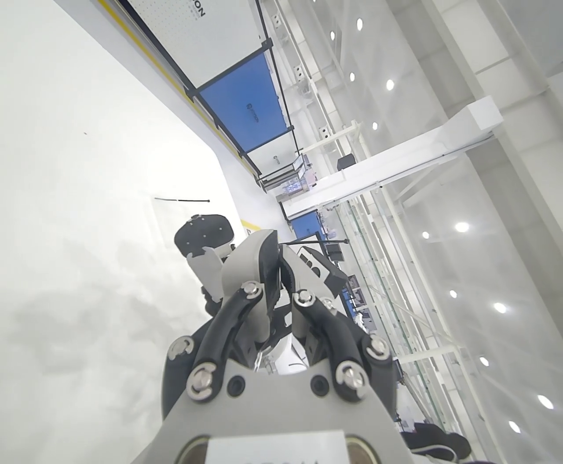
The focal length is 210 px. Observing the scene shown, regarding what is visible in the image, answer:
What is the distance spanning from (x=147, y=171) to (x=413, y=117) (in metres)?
4.452

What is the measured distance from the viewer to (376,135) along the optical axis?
4.311 metres

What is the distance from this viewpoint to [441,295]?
4.170 m

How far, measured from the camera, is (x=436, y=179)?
3481mm

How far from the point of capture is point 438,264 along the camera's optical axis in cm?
400.3

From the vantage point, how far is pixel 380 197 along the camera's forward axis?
4660 mm

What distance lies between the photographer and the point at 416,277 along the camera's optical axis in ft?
14.620

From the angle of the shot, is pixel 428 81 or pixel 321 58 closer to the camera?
pixel 428 81

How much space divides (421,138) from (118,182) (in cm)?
376.2

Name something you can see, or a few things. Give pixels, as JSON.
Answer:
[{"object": "thin black zip tie", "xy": [316, 242]}]

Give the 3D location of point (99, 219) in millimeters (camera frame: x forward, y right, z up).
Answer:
(230, -207, 28)

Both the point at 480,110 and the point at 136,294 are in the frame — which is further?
the point at 480,110

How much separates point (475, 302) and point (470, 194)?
192.4 cm

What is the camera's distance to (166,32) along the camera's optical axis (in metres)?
1.410

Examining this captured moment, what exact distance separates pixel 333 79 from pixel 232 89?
4229 mm

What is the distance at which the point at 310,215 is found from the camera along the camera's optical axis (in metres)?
4.186

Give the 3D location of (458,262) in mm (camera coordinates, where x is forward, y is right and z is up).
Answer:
(3556, 3307, -345)

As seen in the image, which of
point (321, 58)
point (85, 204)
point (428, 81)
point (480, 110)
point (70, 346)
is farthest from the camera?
point (321, 58)
